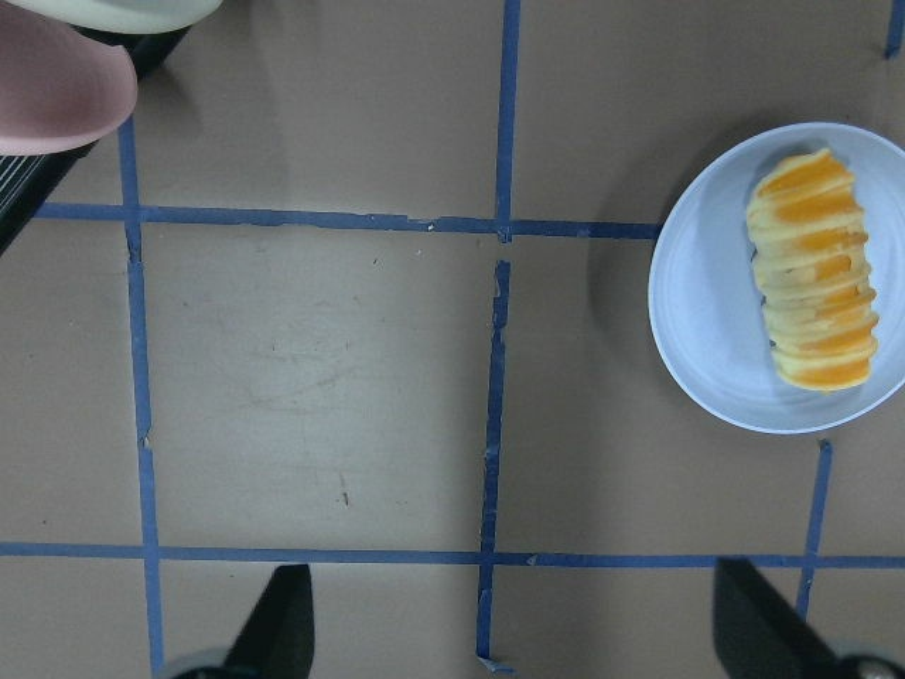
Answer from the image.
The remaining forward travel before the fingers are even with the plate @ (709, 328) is 29.2cm.
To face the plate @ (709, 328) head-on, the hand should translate 15.7cm to the right and 3.4cm up.
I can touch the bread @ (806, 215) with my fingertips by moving 19.5cm to the right, 10.6cm up and 24.6cm forward.
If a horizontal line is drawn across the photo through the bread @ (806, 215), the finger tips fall below it.
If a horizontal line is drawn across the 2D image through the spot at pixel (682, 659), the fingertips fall above it.
